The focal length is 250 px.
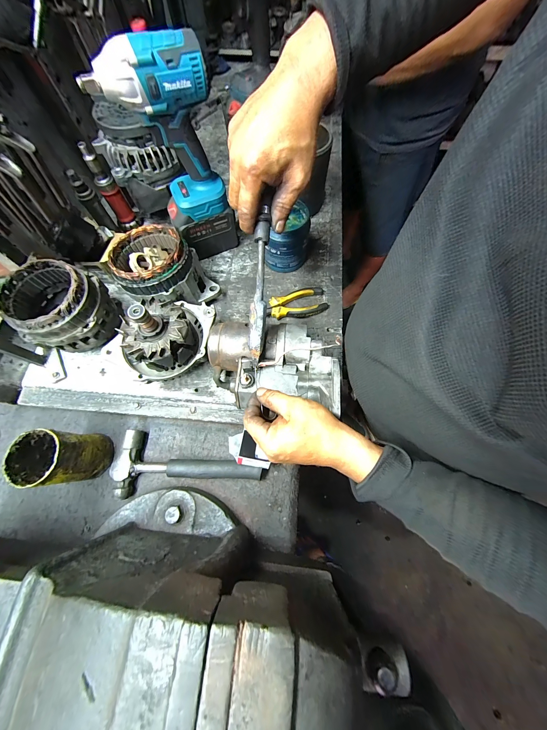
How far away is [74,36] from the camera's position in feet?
1.51

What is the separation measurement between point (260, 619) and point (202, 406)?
0.32m

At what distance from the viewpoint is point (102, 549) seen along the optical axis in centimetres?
27.9

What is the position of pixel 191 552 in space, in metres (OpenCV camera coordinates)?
(-0.100, 0.229, 0.300)

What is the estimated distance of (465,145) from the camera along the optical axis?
0.18 m

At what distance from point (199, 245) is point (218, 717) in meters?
0.58

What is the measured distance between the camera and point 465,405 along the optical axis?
203 millimetres

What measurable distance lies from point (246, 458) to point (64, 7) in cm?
77.6

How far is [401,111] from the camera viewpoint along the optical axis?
701 mm

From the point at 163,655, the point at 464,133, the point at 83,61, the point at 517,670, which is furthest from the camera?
the point at 517,670

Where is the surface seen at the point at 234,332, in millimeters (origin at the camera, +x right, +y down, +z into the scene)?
(-61, -51, 382)

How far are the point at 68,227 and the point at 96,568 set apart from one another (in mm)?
500

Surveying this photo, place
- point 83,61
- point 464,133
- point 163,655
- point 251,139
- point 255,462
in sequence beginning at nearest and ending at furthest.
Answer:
point 163,655, point 464,133, point 251,139, point 255,462, point 83,61

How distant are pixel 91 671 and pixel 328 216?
2.355 ft

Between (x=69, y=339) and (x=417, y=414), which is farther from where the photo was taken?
(x=69, y=339)

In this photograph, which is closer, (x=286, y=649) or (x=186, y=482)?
(x=286, y=649)

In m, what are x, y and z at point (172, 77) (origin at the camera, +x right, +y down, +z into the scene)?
(-0.119, -0.338, 0.288)

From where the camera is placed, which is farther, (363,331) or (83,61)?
(83,61)

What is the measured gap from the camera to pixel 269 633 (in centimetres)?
14.1

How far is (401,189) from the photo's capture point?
2.729ft

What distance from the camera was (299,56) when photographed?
0.22m

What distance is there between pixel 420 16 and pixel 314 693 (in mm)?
523

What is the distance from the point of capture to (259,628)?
14.3cm
